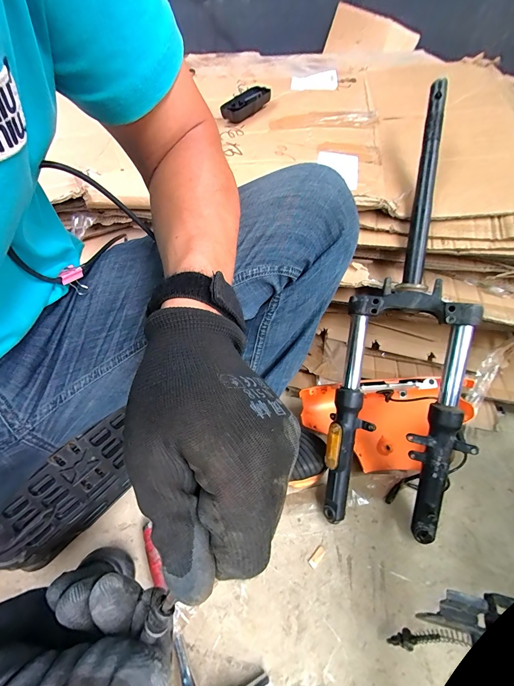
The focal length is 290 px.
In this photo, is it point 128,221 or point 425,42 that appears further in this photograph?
point 425,42

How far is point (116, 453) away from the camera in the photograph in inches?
17.34

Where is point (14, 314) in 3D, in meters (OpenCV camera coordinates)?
(-0.194, -0.023, 0.221)

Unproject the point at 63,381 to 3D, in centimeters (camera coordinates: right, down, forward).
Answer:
(-19.3, 3.8, 27.7)

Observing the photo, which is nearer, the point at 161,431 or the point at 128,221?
the point at 161,431

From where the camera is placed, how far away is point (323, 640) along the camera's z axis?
1.277 feet

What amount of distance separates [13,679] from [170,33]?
14.30 inches

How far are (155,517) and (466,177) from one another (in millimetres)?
651

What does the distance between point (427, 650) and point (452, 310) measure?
0.450 m

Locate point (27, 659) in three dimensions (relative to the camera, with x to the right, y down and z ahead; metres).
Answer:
(-0.102, 0.140, 0.120)

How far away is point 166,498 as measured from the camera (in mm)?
121

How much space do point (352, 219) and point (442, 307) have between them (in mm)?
232

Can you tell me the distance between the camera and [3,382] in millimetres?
234

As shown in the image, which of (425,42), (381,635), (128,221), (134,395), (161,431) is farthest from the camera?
(425,42)

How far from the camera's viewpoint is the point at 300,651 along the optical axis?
0.381 m

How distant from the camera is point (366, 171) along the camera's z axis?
19.82 inches

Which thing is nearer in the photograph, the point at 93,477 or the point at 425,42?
the point at 93,477

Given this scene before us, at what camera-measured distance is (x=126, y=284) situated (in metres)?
0.299

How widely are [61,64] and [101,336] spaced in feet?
0.674

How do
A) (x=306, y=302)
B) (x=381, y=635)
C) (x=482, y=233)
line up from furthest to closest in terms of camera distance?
(x=482, y=233) → (x=381, y=635) → (x=306, y=302)

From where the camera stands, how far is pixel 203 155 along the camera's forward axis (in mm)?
238

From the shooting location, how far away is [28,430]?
0.260 metres

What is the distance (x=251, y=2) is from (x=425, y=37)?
1.938ft
